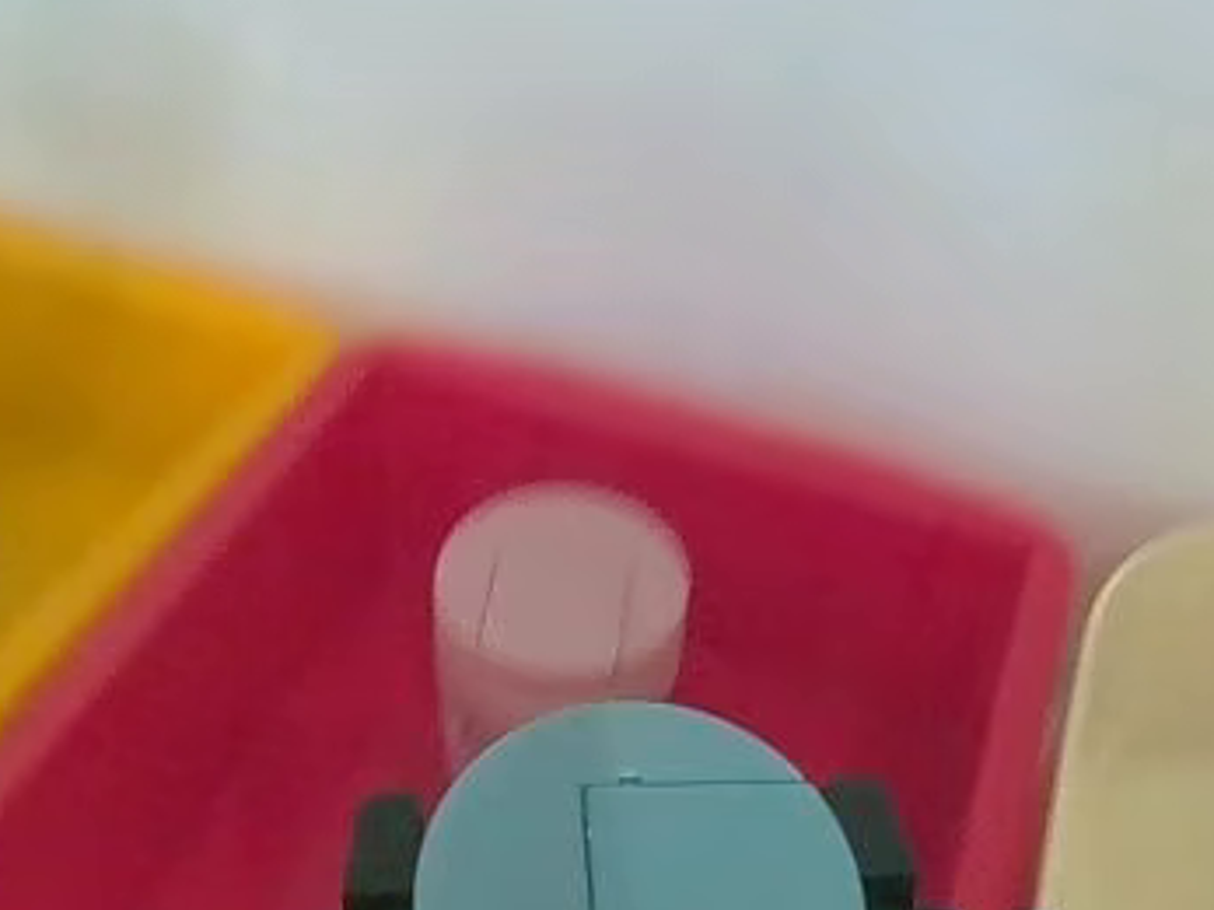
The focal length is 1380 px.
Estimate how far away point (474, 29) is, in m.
0.322
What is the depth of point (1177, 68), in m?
0.274
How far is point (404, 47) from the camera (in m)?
0.331
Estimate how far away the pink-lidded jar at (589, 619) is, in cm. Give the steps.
Actual size ≈ 5.0 cm
Edges: (433, 634), (690, 611)
Size in pixels = √((690 − 433)² + (634 − 611)²) = 258 px
Distance = focal length × actual size ÷ size in pixels = 1380 × 5.0 ÷ 258 = 26.7 cm
